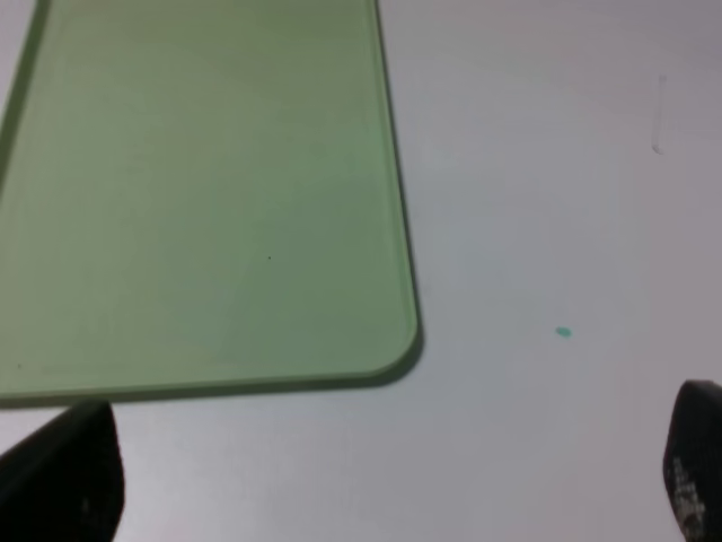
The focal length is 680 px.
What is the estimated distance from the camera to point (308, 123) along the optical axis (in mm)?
486

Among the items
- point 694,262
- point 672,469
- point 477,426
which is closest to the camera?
point 672,469

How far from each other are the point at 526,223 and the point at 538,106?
11.5 centimetres

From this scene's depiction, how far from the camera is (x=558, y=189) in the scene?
1.539 feet

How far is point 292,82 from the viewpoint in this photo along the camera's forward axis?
0.51 metres

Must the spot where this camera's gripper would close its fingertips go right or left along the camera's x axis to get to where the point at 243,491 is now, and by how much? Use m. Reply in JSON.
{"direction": "left", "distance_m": 0.062}

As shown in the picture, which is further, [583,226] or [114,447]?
[583,226]

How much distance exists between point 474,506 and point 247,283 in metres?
0.18

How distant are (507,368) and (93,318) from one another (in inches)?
9.27

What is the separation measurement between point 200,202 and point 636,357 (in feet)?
0.93

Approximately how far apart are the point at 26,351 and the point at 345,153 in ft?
0.76

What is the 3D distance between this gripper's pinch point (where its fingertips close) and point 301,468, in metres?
0.24

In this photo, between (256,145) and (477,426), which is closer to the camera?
(477,426)

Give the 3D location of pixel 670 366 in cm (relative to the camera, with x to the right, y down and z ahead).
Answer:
(17.8, 5.0, 39.7)

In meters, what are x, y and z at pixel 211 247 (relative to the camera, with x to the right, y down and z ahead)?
(-0.092, -0.019, 0.422)

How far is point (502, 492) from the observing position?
35.0cm

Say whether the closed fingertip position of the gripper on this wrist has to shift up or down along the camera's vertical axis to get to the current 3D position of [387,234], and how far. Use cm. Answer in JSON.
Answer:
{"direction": "up", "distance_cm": 5.8}

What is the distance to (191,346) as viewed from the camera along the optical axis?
1.262 feet

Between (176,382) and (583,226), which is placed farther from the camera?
(583,226)

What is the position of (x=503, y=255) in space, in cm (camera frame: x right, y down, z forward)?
(9.0, -1.4, 43.3)

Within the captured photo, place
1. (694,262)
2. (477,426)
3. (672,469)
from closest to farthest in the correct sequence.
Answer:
1. (672,469)
2. (477,426)
3. (694,262)

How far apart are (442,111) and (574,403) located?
0.773 ft

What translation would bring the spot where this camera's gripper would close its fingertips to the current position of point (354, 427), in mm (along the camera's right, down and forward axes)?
(-7, 49, 240)

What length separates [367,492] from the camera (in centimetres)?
34.6

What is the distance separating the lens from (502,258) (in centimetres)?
43.2

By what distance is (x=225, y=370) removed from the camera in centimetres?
37.7

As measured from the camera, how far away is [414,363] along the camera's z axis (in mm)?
387
